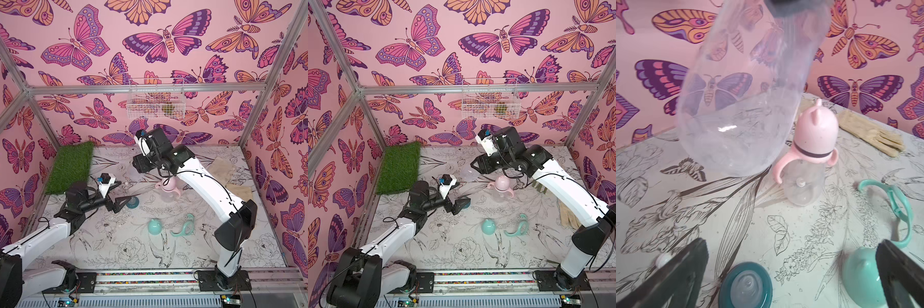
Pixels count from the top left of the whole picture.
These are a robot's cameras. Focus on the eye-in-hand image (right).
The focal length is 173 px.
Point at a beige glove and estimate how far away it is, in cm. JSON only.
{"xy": [871, 130], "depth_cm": 58.6}
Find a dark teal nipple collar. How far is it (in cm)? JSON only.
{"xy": [745, 286], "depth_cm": 21.5}
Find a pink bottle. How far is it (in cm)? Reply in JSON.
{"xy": [810, 149], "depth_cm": 25.6}
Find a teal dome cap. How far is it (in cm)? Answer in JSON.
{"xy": [858, 276], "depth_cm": 23.2}
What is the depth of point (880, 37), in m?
0.59
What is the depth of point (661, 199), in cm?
31.2
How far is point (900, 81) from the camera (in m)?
0.61
